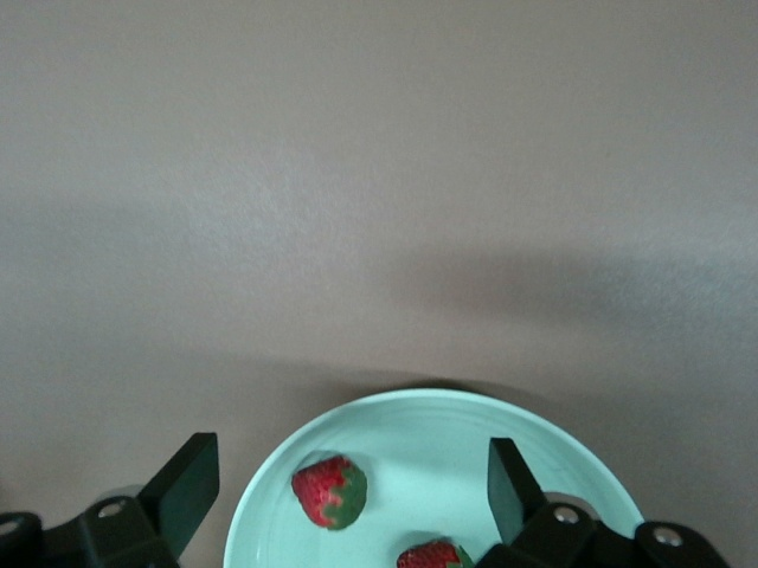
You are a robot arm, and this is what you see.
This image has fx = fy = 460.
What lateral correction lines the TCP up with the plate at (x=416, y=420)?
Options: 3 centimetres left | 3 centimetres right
3 centimetres right
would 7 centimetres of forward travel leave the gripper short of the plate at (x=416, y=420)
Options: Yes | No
No
